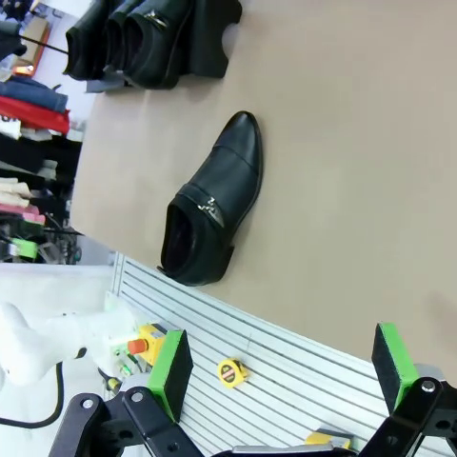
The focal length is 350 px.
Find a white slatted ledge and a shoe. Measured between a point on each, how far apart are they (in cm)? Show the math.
White slatted ledge: at (307, 386), depth ≈ 60.0 cm
Shoe: at (207, 211), depth ≈ 46.5 cm
Difference in the image plane ≈ 34.6 cm
Depth difference = 60.0 - 46.5 = 13.5 cm
Distance = √(difference in the image plane² + depth difference²) = √(34.6² + 13.5²) = 37.1 cm
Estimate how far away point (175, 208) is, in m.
0.481
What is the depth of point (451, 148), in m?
0.365
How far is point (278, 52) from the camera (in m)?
0.506
